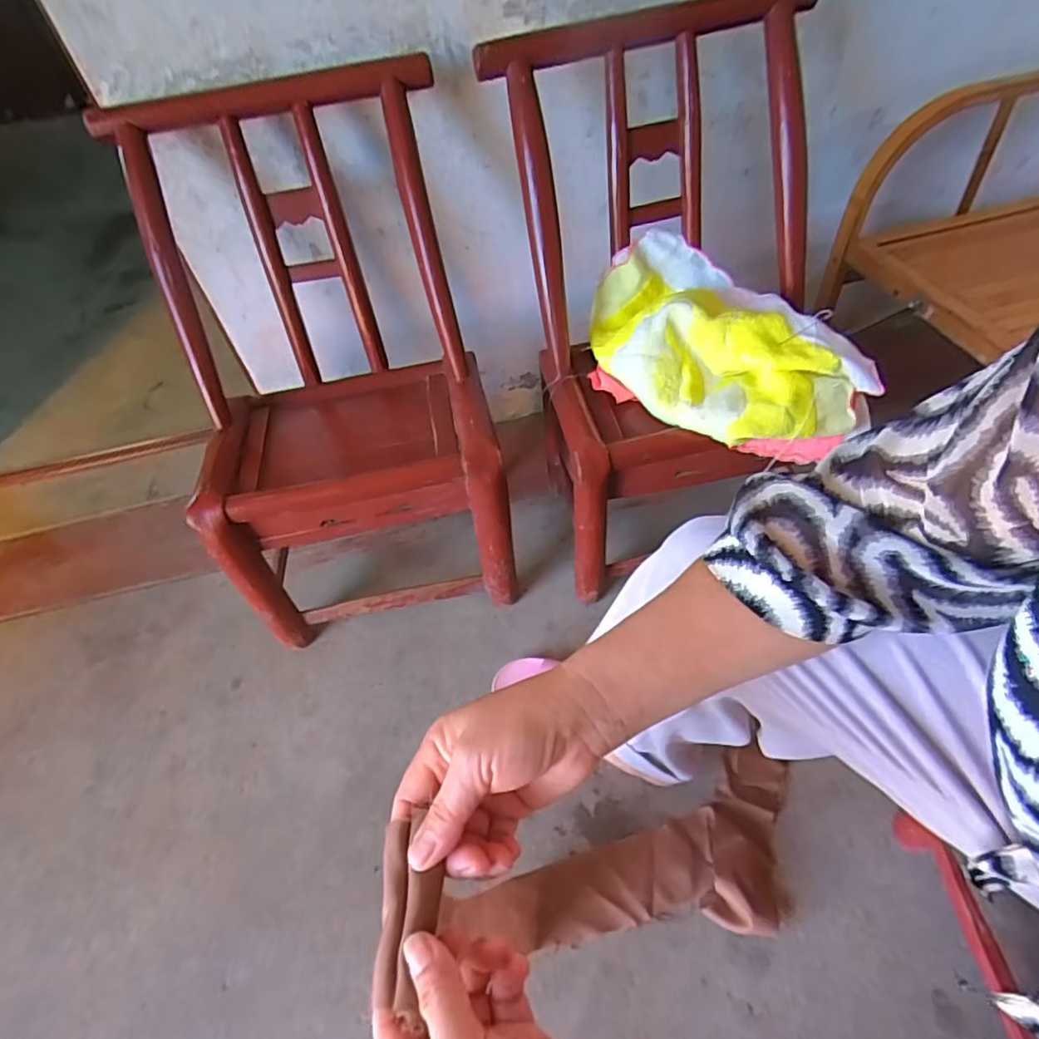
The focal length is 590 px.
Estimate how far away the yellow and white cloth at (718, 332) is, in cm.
74.5
